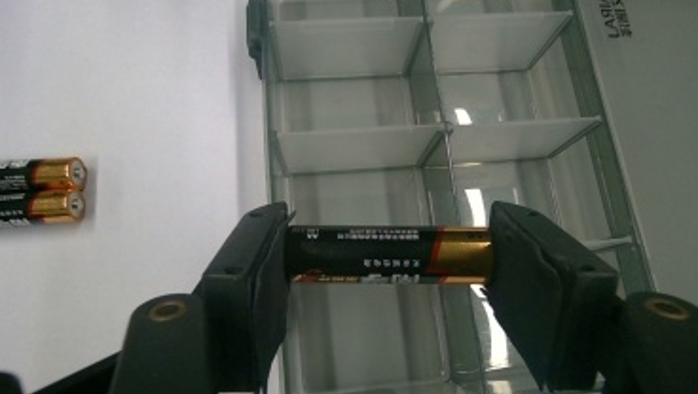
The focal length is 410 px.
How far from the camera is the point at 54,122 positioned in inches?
7.48

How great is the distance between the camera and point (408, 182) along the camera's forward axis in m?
0.189

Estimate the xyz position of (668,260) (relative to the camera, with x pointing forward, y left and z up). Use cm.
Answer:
(18.6, -14.7, -2.9)

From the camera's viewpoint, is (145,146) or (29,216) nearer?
(29,216)

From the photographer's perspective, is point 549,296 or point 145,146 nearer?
point 549,296

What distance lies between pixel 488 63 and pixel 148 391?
0.198 metres

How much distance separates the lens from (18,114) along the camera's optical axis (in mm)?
190

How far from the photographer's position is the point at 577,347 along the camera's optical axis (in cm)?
6.6

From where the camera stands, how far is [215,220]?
0.596 feet

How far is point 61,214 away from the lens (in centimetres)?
16.7

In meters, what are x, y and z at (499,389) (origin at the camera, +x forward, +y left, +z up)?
(0.142, -0.053, -0.068)

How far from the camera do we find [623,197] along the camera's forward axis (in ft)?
0.495

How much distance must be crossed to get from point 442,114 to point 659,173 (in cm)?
12.3

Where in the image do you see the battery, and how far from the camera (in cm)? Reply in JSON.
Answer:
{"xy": [387, 256], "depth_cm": 8.3}

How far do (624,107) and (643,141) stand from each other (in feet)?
0.063

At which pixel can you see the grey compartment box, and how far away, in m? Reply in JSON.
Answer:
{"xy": [444, 169], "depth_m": 0.156}

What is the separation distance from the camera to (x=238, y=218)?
182 mm

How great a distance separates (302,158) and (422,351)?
0.095 meters
